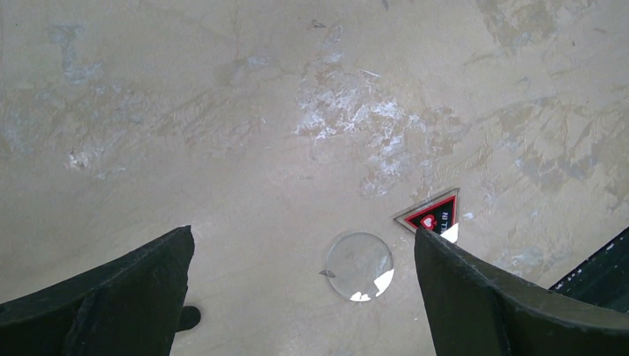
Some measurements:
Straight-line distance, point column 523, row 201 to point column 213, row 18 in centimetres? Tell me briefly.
Around 35.3 centimetres, point to point.

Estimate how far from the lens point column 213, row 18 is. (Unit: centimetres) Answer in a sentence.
The camera is 35.5 centimetres from point column 213, row 18.

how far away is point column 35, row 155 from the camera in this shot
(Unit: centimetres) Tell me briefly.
Looks like 33.4 centimetres.

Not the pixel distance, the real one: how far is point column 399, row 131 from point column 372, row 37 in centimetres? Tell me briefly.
Close to 9.7 centimetres.

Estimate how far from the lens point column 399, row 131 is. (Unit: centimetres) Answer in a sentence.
It's about 36.6 centimetres away.

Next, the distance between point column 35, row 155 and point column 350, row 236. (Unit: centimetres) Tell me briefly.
Best guess: 28.9 centimetres.

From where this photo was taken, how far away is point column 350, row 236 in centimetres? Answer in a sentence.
I'd estimate 35.4 centimetres.

